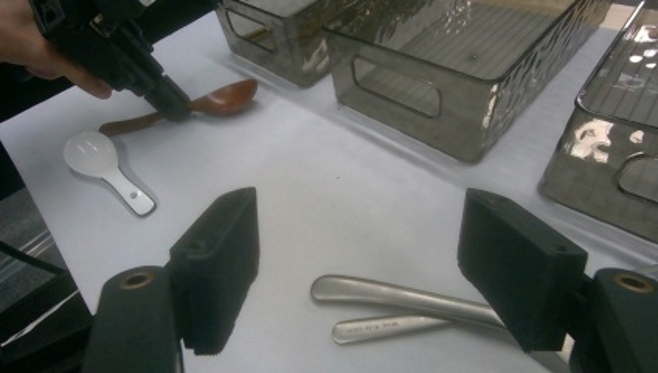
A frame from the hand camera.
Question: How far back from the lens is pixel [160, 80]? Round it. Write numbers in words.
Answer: Thirteen inches.

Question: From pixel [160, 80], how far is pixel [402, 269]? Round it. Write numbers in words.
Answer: Eleven inches.

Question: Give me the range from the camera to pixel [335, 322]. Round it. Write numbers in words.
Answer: Eight inches.

